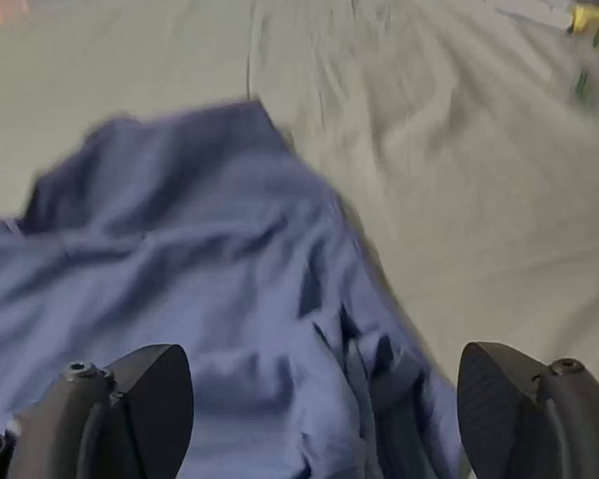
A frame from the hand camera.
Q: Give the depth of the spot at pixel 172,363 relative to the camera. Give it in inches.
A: 4.5 in
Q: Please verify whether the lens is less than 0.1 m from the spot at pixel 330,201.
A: No
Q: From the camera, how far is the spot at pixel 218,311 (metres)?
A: 0.227 m
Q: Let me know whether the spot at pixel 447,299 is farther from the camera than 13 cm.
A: Yes
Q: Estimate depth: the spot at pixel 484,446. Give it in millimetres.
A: 93 mm
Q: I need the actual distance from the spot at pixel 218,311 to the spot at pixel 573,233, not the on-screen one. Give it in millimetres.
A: 244 mm
